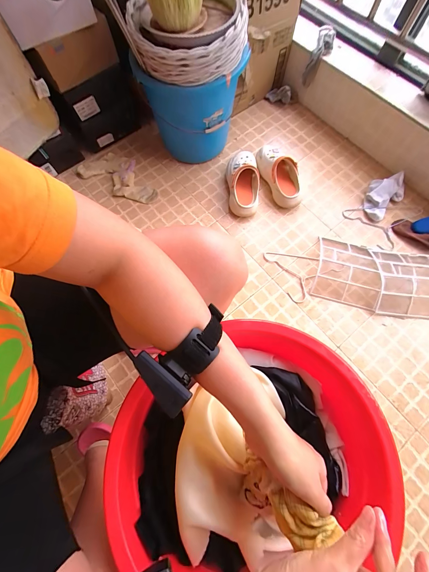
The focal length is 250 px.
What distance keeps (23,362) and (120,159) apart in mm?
958

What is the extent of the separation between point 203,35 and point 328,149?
0.65 metres

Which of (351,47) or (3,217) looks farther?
(351,47)

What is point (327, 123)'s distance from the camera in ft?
3.52

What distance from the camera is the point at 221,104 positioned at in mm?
803

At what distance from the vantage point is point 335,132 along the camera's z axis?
3.486 feet

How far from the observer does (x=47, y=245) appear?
199 mm

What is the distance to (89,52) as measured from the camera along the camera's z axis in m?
0.83

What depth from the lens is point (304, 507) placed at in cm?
26.1

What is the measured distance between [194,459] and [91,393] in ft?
1.17

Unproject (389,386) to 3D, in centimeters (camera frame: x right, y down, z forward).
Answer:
(53.4, 30.7, 75.7)

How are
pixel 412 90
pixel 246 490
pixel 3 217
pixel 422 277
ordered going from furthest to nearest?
pixel 412 90 > pixel 422 277 > pixel 246 490 > pixel 3 217

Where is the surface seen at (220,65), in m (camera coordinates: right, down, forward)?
(0.017, -0.611, 0.689)

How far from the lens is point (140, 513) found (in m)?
0.35

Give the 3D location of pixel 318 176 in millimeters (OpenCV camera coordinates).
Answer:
(424, -448, 1015)

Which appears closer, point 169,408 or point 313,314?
point 169,408

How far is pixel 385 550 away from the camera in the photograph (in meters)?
0.22

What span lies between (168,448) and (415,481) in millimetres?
728

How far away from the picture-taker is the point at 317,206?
97.2cm

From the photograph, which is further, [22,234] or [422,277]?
[422,277]

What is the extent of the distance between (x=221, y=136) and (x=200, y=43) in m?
0.32

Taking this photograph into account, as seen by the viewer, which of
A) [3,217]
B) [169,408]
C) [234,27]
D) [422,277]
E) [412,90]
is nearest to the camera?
[3,217]

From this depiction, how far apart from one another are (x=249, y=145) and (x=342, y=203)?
0.45 meters
